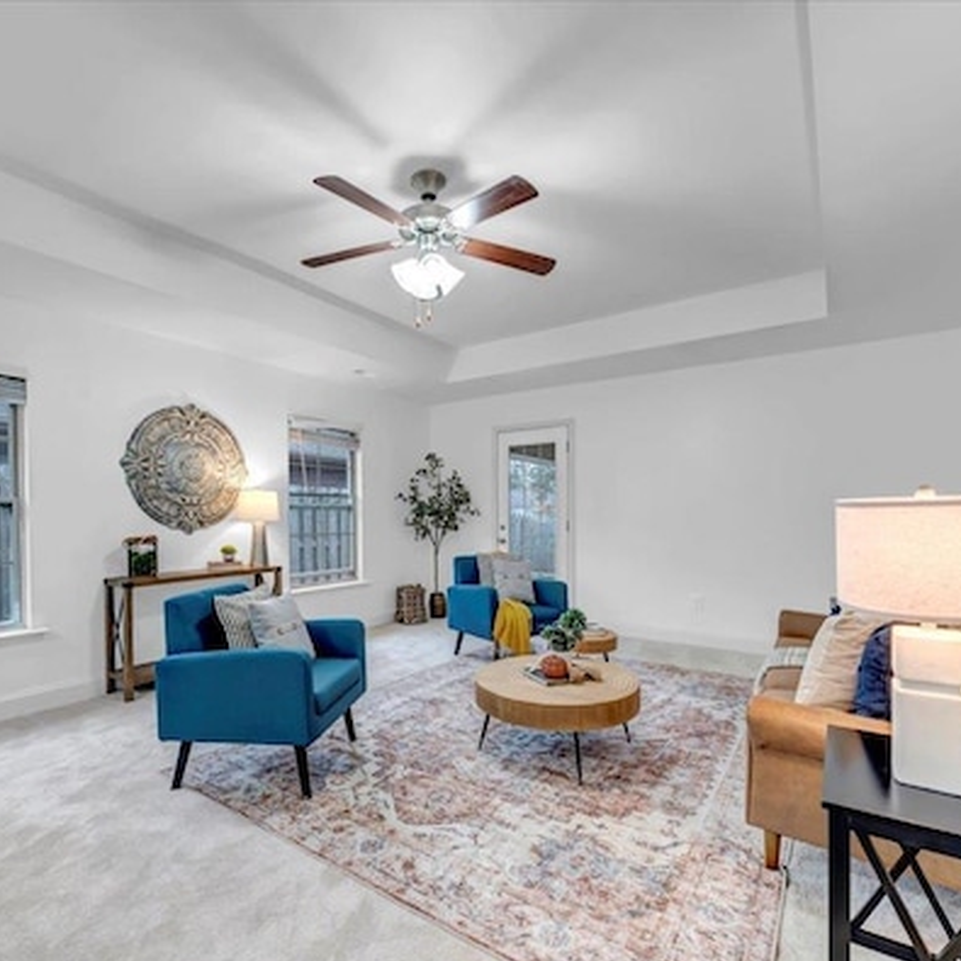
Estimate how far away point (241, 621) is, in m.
2.80
